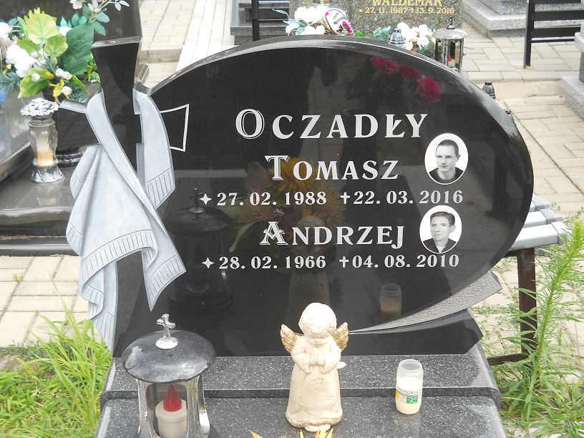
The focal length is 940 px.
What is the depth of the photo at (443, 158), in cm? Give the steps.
Edges: (446, 133), (446, 184)
Physical size: about 9.6 cm
Size in the image = 184 - 133 = 51 px
Depth = focal length * physical size / size in the image = 940 * 9.6 / 51 = 176.9 cm
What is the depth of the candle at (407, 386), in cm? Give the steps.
Edges: (410, 358), (408, 415)
Physical size: about 10.6 cm
Size in the image = sqrt((410 - 408)^2 + (415 - 358)^2) = 57 px
Depth = focal length * physical size / size in the image = 940 * 10.6 / 57 = 174.8 cm
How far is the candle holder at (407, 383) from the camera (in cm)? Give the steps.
Edges: (410, 358), (408, 415)
Physical size: about 10.6 cm
Size in the image = sqrt((410 - 408)^2 + (415 - 358)^2) = 57 px
Depth = focal length * physical size / size in the image = 940 * 10.6 / 57 = 174.8 cm
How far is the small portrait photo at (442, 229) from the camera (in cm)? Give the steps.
Edges: (440, 205), (440, 253)
Physical size: about 9.2 cm
Size in the image = 253 - 205 = 48 px
Depth = focal length * physical size / size in the image = 940 * 9.2 / 48 = 180.2 cm
